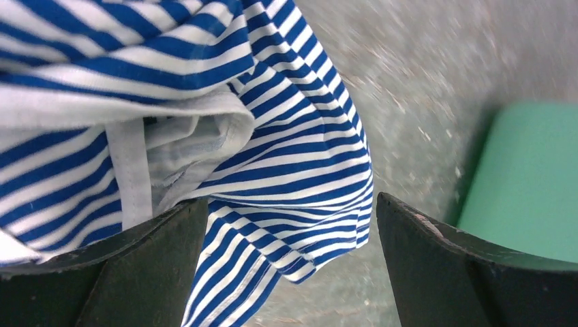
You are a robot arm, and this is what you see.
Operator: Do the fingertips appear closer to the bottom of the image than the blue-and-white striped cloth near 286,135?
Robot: Yes.
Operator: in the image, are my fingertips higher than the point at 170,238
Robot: Yes.
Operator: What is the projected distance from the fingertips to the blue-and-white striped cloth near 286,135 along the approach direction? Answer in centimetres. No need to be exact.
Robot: 3 centimetres.
